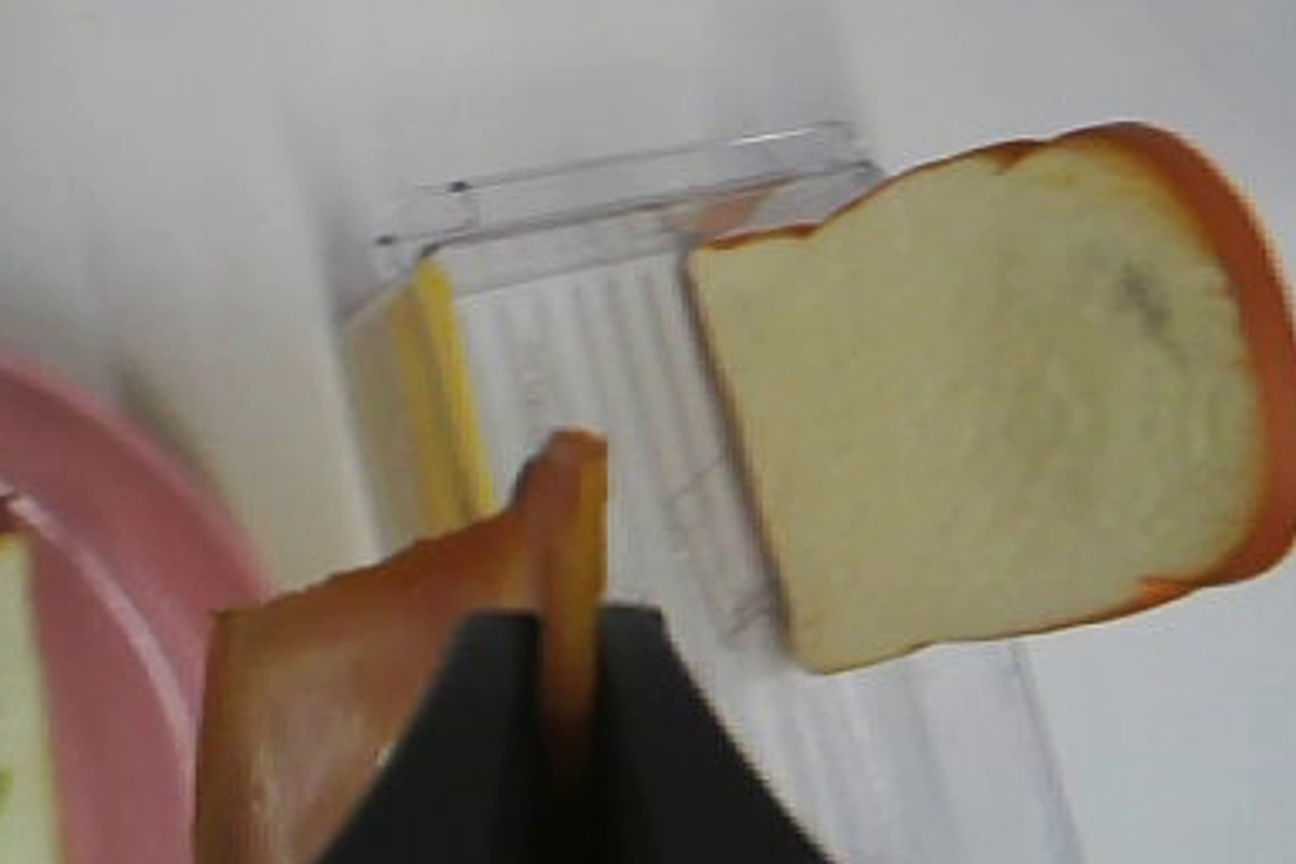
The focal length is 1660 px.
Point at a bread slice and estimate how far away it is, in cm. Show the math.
Position in the image: (1014, 379)
Endpoints: (949, 159), (1081, 620)
Size in the image = sqrt((1081 - 949)**2 + (620 - 159)**2) = 480 px
Physical size ~ 9.9 cm
Depth = focal length * physical size / size in the image = 1660 * 9.9 / 480 = 34.2 cm
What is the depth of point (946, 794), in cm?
42.9
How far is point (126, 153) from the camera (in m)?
0.347
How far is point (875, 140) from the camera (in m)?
0.466
